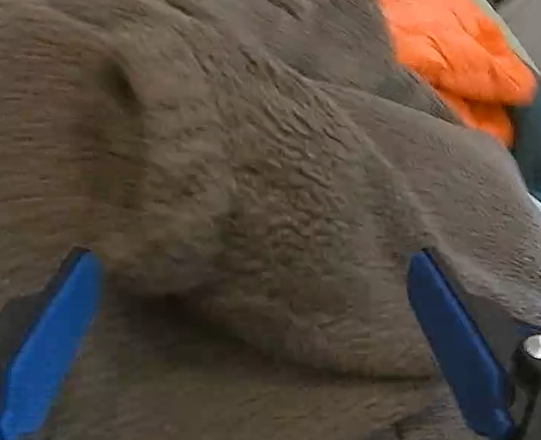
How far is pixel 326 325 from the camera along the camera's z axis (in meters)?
0.150

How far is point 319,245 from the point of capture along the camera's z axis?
5.76 inches

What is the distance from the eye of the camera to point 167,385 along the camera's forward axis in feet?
0.417

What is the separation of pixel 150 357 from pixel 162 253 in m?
0.033

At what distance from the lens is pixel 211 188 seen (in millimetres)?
125

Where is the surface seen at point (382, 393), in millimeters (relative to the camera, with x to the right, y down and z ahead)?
(43, 69, 170)

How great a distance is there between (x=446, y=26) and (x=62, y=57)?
0.396 metres

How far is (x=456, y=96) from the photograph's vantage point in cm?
43.5

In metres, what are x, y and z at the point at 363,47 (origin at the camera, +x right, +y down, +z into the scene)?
(0.069, -0.122, 0.315)

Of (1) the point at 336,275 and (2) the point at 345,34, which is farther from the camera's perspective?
(2) the point at 345,34

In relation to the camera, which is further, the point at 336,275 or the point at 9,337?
the point at 336,275

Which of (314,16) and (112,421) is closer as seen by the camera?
(112,421)

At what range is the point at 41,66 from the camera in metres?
0.145

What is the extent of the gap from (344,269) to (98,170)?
8.6cm

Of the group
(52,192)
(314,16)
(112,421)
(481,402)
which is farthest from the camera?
(314,16)

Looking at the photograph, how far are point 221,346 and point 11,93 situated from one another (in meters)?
0.109

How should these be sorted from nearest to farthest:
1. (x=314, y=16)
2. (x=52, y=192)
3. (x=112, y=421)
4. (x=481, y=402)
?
(x=481, y=402), (x=112, y=421), (x=52, y=192), (x=314, y=16)

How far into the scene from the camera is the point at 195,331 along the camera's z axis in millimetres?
142

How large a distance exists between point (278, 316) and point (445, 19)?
41.0cm

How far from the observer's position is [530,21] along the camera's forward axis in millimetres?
1123

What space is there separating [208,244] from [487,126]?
0.433m

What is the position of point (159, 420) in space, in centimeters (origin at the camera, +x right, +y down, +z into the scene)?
(-3.0, 5.8, 12.0)

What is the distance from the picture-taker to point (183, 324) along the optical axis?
14.1cm
